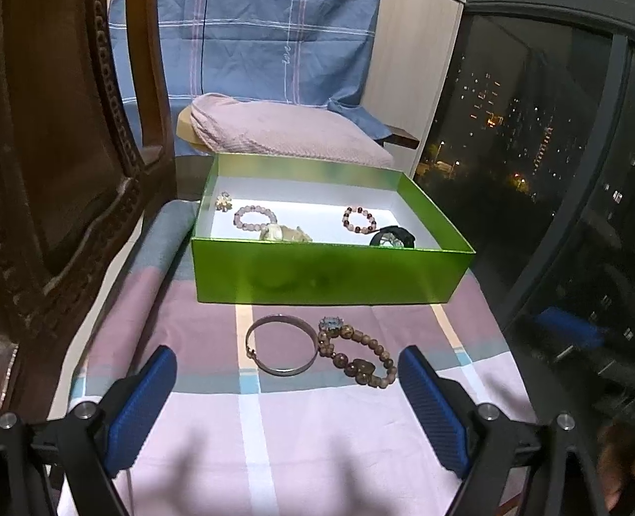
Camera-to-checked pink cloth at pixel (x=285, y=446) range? 18.4 cm
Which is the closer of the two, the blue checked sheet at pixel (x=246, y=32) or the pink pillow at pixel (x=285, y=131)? The pink pillow
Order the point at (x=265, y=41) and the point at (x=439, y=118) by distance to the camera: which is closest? The point at (x=265, y=41)
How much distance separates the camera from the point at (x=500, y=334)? 31.1 cm
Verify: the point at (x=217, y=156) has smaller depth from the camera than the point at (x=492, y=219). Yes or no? Yes
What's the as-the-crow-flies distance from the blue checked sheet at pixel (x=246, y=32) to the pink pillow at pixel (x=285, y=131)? 64.0 cm
